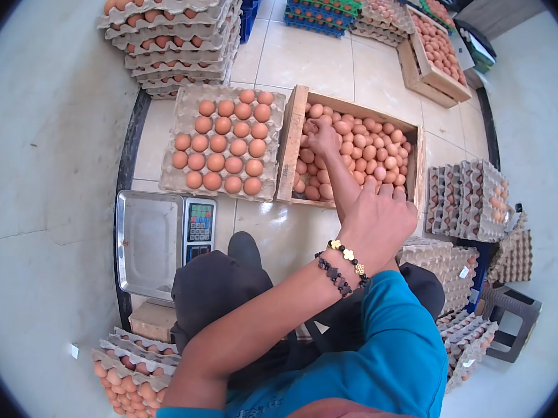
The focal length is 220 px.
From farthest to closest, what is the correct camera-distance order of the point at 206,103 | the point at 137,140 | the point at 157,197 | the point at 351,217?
the point at 137,140, the point at 157,197, the point at 206,103, the point at 351,217

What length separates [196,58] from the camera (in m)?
0.42

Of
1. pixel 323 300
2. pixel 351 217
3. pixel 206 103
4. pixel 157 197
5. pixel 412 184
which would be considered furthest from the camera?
pixel 412 184

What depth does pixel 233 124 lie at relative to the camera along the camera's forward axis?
51.7 centimetres

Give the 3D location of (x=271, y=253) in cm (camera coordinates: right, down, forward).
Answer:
(-2.6, 15.0, 70.8)

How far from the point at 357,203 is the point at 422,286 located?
0.981 ft

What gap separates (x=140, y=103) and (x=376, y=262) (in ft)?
2.68

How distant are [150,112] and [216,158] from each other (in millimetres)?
414

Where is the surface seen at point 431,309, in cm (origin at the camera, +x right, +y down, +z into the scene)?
(32.8, 22.1, 33.9)

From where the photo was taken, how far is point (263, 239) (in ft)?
2.32

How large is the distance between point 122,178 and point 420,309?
818 mm

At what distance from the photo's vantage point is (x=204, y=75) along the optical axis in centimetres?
51.1

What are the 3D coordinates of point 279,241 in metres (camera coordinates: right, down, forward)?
(0.001, 0.109, 0.716)

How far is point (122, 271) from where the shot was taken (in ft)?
1.73

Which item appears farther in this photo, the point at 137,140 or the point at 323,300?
the point at 137,140

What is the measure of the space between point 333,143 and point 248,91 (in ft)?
0.87

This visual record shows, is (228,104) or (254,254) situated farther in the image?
(254,254)

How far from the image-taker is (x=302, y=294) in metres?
0.20

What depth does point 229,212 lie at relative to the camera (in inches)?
32.41

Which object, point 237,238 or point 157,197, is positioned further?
point 237,238

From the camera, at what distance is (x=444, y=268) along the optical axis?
58.6 cm

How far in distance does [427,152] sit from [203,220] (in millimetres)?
1010

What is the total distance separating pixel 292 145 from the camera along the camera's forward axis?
571 millimetres
